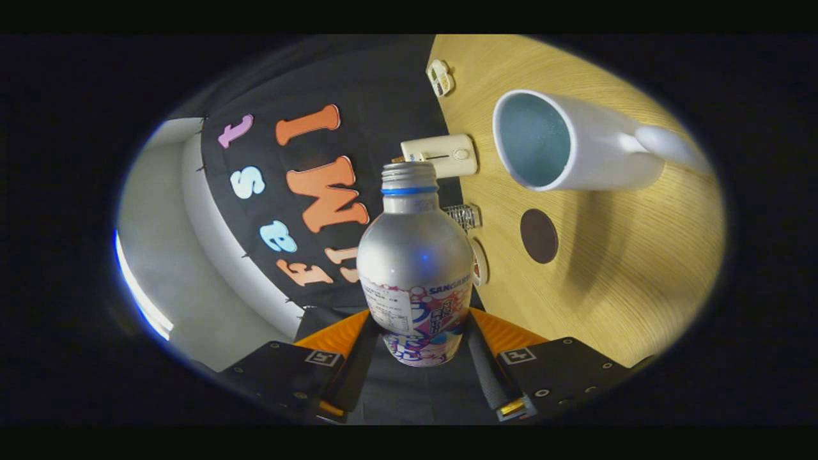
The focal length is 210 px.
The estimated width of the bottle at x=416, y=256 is 61 mm.
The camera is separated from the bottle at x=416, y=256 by 94 mm.
